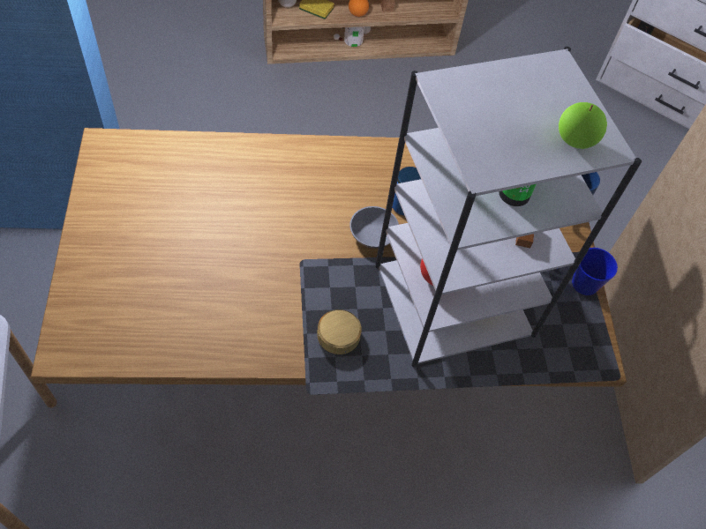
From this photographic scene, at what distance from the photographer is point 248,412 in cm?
209.3

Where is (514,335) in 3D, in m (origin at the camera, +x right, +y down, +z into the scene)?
(0.324, 0.142, 1.529)

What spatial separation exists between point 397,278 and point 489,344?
23.0cm

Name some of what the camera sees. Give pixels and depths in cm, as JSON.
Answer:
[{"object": "can", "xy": [339, 331], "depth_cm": 147.2}]

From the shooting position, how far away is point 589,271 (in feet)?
5.314

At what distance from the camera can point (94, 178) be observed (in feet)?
5.473

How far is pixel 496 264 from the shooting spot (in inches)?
50.95

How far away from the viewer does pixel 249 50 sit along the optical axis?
2.849 m

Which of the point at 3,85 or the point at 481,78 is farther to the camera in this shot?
the point at 3,85

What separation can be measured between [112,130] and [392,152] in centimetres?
64.2

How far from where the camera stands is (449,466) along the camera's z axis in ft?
6.739

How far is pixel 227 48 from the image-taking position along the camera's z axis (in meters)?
2.845

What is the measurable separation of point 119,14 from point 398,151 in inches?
79.73

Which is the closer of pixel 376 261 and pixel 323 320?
pixel 323 320

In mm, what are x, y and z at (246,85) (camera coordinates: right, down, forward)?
(-383, -647, 2754)

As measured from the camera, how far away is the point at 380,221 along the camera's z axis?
65.12 inches

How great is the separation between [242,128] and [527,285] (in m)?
1.489

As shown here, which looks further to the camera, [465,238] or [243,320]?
[243,320]
